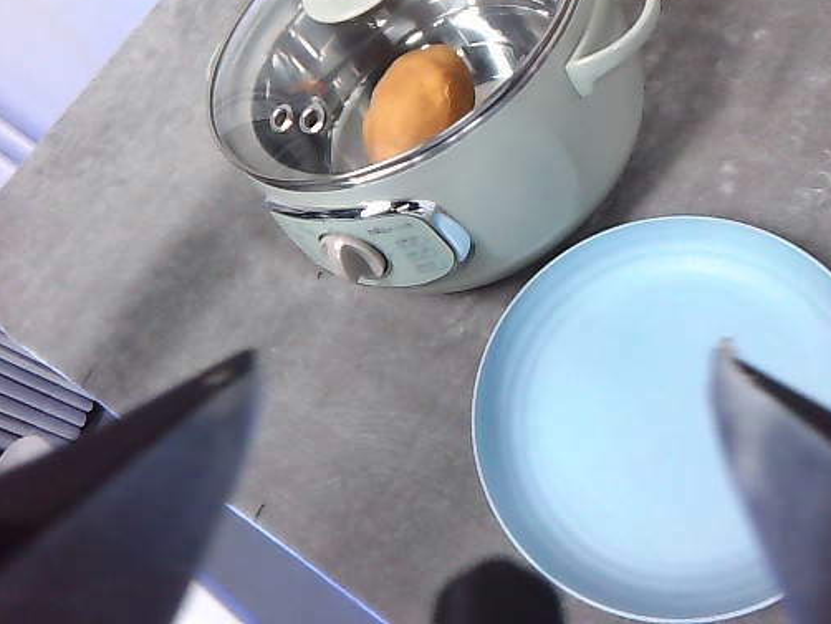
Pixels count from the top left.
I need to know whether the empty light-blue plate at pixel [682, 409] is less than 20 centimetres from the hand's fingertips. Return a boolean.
false
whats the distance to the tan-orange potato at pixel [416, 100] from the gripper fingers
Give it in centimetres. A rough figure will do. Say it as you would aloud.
thirty-one centimetres
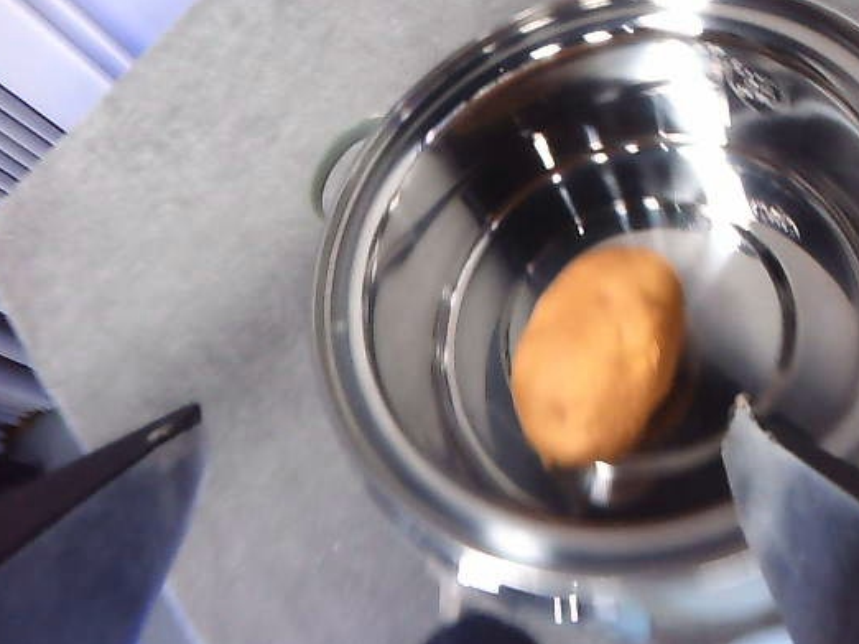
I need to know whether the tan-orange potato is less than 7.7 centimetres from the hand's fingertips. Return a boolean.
false
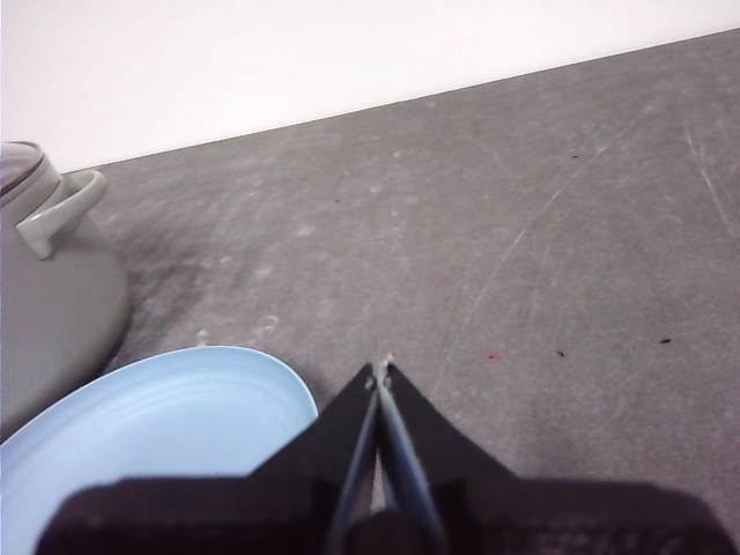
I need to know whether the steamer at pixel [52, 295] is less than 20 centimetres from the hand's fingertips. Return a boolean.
false
